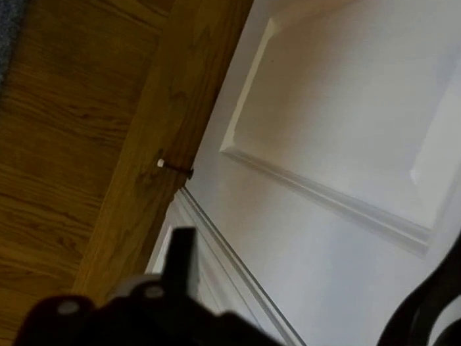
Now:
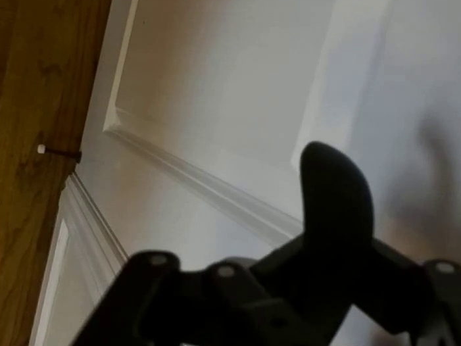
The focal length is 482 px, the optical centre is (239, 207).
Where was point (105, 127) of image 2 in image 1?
[222, 148]
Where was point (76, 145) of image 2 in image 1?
[189, 163]
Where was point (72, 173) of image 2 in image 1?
[182, 188]
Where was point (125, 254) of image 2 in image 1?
[234, 254]
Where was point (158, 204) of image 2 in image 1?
[272, 212]
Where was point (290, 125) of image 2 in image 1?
[409, 145]
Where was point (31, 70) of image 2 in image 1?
[161, 95]
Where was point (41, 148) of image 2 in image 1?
[160, 162]
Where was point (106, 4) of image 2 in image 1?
[233, 44]
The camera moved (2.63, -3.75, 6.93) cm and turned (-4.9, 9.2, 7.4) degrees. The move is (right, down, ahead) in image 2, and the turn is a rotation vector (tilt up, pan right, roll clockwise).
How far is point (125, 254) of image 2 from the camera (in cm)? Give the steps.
Same point in image 1: (234, 254)
Lens distortion: small
Corrected for the turn = (234, 254) rotated by (4.9, -9.2, -7.4) degrees = (160, 218)
Shift in y = 218 - 254 = -36 px
Pixels from centre = 218 - 207 = 11 px
Depth = (focal length * move down - pixels from centre * move ahead) / shift = (482 * (-3.75) - 11 * 6.93) / (-36) = (-1807.5 - 76.23) / (-36) = -1883.73 / (-36) = 52.3 cm
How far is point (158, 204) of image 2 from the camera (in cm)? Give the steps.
Same point in image 1: (272, 212)
Lens distortion: small
Corrected for the turn = (272, 212) rotated by (4.9, -9.2, -7.4) degrees = (192, 171)
Shift in x = 192 - 158 = 34 px
Pixels from centre = 192 - 239 = -47 px
Depth = (focal length * move right - pixels from centre * move ahead) / shift = (482 * 2.63 - (-47) * 6.93) / 34 = (1267.66 - (-325.71)) / 34 = 1593.37 / 34 = 46.9 cm
